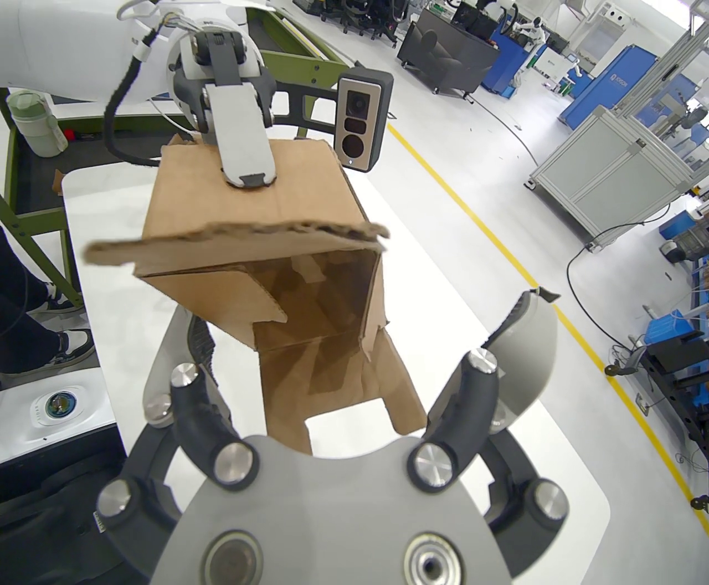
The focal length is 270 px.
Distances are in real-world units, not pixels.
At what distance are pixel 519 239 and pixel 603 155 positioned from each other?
129.5 centimetres

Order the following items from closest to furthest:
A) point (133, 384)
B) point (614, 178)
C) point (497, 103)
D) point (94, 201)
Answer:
point (133, 384)
point (94, 201)
point (614, 178)
point (497, 103)

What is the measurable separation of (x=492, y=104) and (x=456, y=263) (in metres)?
4.006

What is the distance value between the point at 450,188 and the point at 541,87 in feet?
18.973

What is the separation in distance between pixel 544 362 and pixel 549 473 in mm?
550

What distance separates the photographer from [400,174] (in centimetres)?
203.8

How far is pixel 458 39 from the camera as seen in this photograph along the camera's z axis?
2.997 metres

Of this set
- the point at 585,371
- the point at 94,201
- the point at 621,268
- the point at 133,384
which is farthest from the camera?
the point at 621,268

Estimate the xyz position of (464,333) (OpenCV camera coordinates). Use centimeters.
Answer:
(24.7, 9.6, 51.7)

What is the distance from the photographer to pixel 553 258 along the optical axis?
213.7 cm

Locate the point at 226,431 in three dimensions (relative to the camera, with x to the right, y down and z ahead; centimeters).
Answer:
(-2.9, 3.8, 6.8)

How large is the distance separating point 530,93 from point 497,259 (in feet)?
19.070

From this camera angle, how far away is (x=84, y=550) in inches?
16.15

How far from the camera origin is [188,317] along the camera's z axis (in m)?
0.102

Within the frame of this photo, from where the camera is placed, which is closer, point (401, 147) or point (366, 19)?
point (401, 147)

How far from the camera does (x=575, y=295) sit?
6.372 feet

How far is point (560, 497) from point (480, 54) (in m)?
4.826

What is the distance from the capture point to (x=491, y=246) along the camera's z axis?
1.914m

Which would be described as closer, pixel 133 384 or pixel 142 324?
pixel 133 384

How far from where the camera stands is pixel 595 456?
4.008ft

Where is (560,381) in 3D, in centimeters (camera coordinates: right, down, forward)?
(125.5, 54.8, 141.3)

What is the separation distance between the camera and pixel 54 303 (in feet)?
2.564

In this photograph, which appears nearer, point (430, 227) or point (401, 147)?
point (430, 227)
